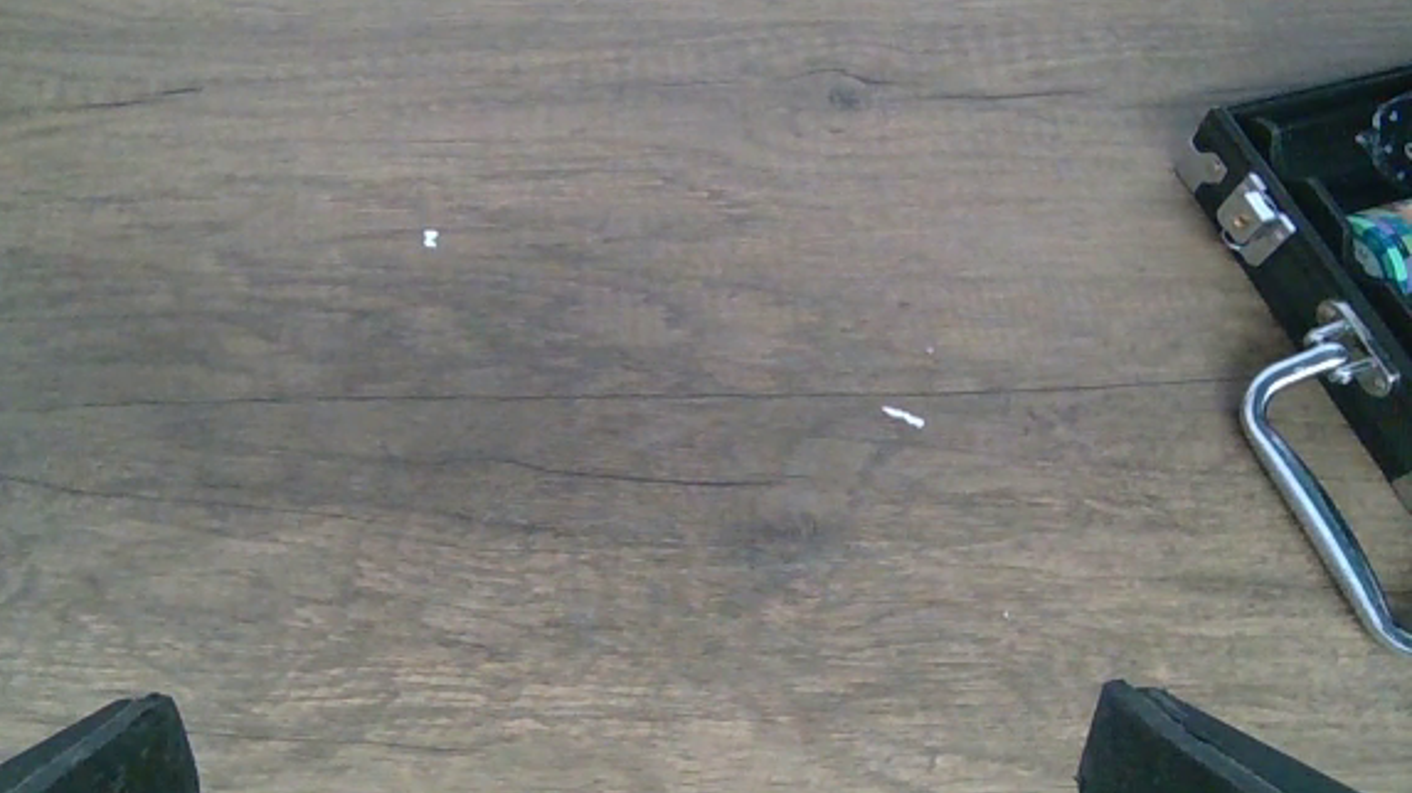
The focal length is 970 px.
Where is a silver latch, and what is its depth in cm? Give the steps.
Pixel: (1255, 225)
Endpoints: (1230, 198), (1277, 245)
Size in pixels = sqrt((1277 - 1230)**2 + (245 - 198)**2) = 66 px
Physical size ~ 2.3 cm
Depth = focal length * physical size / size in pixels = 970 * 2.3 / 66 = 33.8 cm
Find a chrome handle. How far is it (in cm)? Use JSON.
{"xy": [1331, 355], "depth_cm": 31.6}
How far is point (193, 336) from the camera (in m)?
0.340
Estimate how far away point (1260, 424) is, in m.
0.323
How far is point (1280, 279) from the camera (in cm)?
34.3
